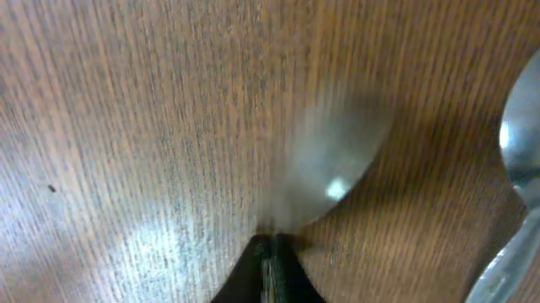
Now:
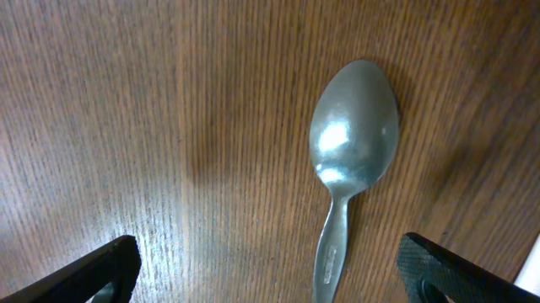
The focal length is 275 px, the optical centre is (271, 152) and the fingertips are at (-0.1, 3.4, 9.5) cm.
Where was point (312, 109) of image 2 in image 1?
[495, 100]
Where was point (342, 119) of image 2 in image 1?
out of view
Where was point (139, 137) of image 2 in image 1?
[250, 145]
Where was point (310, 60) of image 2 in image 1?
[502, 30]
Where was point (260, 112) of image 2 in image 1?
[418, 106]
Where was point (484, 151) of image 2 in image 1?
out of view
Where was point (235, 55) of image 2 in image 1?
[397, 28]
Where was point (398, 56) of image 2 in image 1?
out of view
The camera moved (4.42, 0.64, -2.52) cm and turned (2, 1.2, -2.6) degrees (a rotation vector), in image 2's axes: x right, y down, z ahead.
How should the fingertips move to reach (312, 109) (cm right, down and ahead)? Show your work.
Match in image 1: (495, 100)
Lens distortion: small
With the camera's turn undone = (495, 100) rotated by (-2, -1.2, 2.6) degrees = (486, 120)
Shift in x = 486 − 312 = 174 px
Pixels from centre = 486 − 271 = 215 px
Depth = (focal length × move right − pixels from centre × move ahead) ÷ shift = (275 × 4.42 − 215 × (-2.52)) ÷ 174 = (1215.5 − (-541.8)) ÷ 174 = 1757.3 ÷ 174 = 10.1 cm
Right of the camera = (x − centre x) × depth ÷ focal length = (312 − 271) × 10.1 ÷ 275 = 1.5 cm
Down from the camera = (y − centre y) × depth ÷ focal length = (109 − 152) × 10.1 ÷ 275 = -1.6 cm
Offset = (right, down, depth) − fingertips = (1.5, -1.6, 10.1) − (-0.1, 3.4, 9.5) = (1.6, -5.0, 0.6) cm
Is that point where the fingertips would close? no
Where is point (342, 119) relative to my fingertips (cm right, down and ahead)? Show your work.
Match in image 1: out of view, so can't triangulate
Depth by eye ≈ 9.4 cm
Right of the camera = (x − centre x) × depth ÷ focal length = (342 − 271) × 9.4 ÷ 275 = 2.4 cm
Down from the camera = (y − centre y) × depth ÷ focal length = (119 − 152) × 9.4 ÷ 275 = -1.1 cm
Offset = (right, down, depth) − fingertips = (2.4, -1.1, 9.4) − (-0.1, 3.4, 9.5) = (2.5, -4.5, -0.1) cm
Is that point where the fingertips would close? no
